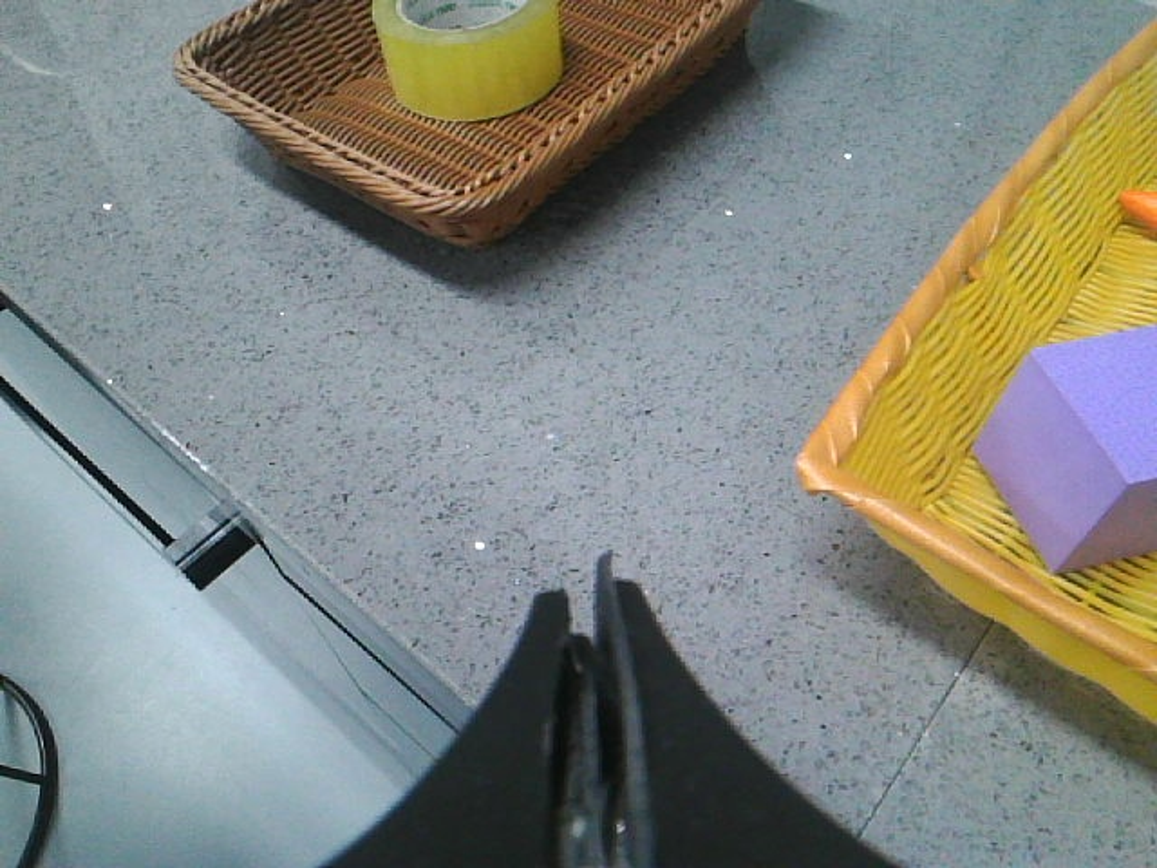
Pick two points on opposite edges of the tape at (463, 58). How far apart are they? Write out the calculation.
Physical size ≈ 10.5 cm
Edges: (385, 60), (561, 60)
Size in the image = 561 - 385 = 176 px
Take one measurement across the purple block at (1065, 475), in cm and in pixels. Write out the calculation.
Physical size ≈ 8.1 cm
Edges: (1065, 342), (1065, 570)
Size in the image = 570 - 342 = 228 px
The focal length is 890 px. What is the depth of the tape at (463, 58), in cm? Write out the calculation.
Distance = focal length * physical size / size in the image = 890 * 10.5 / 176 = 53.1 cm
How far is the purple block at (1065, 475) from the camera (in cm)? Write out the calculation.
Distance = focal length * physical size / size in the image = 890 * 8.1 / 228 = 31.6 cm
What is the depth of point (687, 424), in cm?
40.6
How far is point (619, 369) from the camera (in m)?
0.429
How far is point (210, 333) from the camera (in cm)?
46.4
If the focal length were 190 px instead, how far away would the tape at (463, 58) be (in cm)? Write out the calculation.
Distance = focal length * physical size / size in the image = 190 * 10.5 / 176 = 11.3 cm
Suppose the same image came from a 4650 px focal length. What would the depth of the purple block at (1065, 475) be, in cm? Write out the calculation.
Distance = focal length * physical size / size in the image = 4650 * 8.1 / 228 = 165.2 cm
